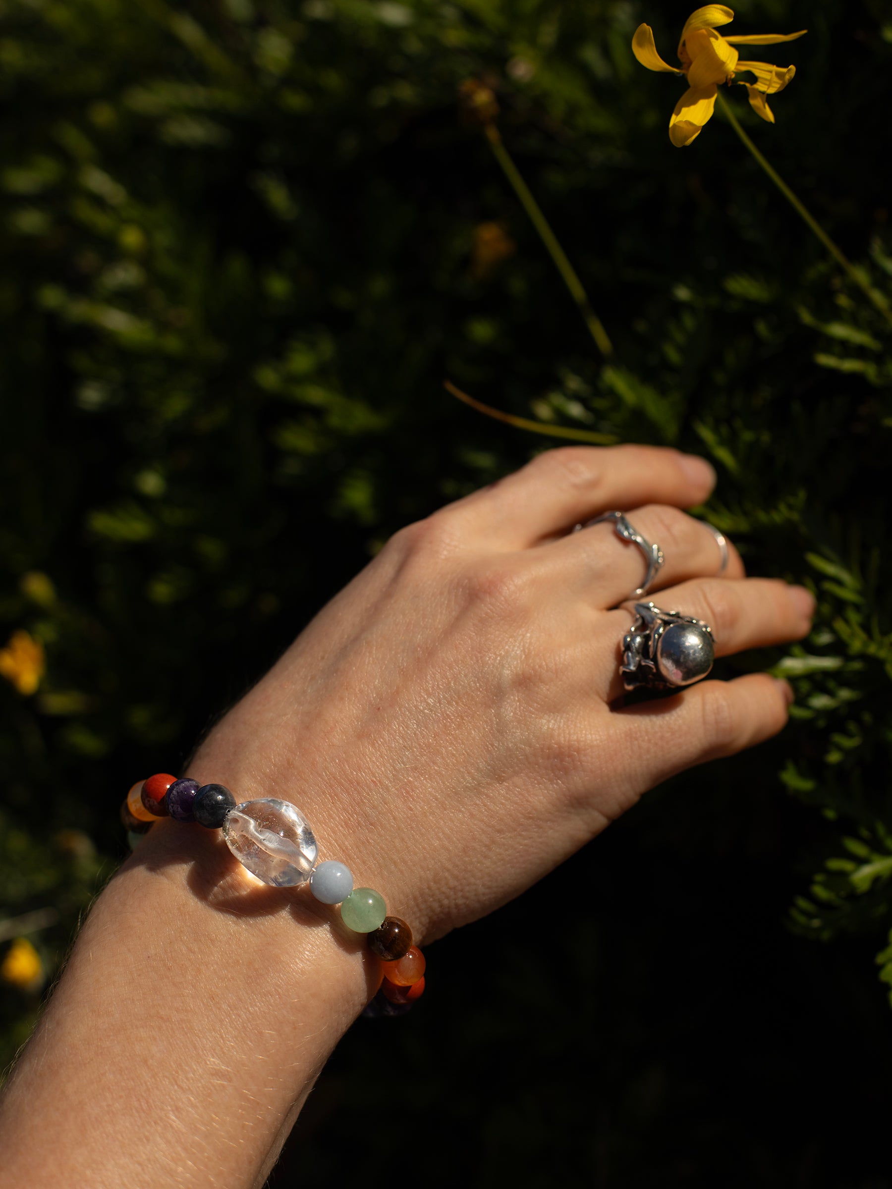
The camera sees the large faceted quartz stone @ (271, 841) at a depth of 19.6 centimetres.
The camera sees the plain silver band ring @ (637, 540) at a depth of 22.6 centimetres.
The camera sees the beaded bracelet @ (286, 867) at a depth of 19.6 centimetres.
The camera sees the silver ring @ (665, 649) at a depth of 20.6 centimetres.
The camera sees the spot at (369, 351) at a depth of 30.2 centimetres.
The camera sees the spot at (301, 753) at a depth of 21.2 centimetres.
